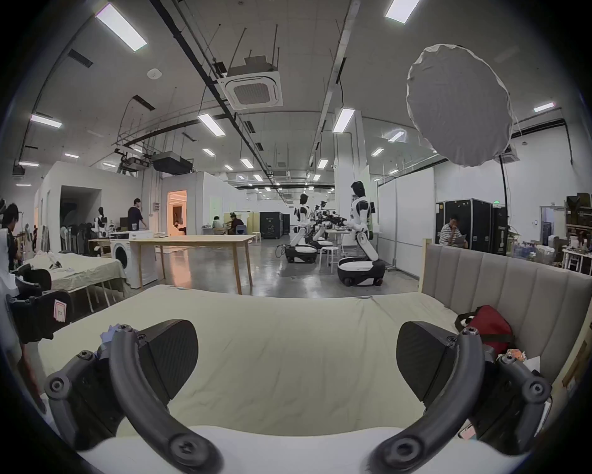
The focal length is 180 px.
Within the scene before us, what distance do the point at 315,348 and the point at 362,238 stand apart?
7.078 ft

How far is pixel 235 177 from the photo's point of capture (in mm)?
8193

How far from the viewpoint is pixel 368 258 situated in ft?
8.426

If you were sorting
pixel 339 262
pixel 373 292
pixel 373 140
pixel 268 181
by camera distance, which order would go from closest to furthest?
1. pixel 373 292
2. pixel 339 262
3. pixel 373 140
4. pixel 268 181

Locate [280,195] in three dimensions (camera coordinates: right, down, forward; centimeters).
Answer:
(-71.4, -190.2, 791.8)

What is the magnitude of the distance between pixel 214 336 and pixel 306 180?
8078 mm

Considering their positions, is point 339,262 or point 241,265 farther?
point 241,265

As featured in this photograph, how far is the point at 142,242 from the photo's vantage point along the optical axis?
1764 mm

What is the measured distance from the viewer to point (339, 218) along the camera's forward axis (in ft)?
7.692

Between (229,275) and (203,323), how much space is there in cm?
258.4

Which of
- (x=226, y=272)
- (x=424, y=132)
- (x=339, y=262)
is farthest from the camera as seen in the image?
(x=226, y=272)

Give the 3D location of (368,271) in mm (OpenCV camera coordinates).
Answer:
(1014, 483, 2343)

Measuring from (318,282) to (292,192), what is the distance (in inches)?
239.86

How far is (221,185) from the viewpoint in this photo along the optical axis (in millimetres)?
7646

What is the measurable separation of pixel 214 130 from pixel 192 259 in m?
3.591

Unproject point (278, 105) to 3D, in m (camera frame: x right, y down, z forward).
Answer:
(-0.361, -2.613, 2.904)

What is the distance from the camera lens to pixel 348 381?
0.409m

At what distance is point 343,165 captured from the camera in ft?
18.785

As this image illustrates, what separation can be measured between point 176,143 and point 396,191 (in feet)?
27.960

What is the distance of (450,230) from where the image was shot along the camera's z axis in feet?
9.092

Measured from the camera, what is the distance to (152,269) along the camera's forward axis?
2.252 meters

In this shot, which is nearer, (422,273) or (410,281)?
(422,273)

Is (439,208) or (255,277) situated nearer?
(255,277)
